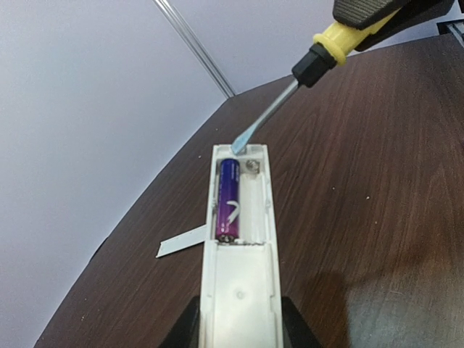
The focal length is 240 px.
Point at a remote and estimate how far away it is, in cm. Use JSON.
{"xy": [239, 275], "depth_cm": 8.6}
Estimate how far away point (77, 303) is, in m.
0.38
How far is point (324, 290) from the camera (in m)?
0.17
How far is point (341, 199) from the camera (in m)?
0.23
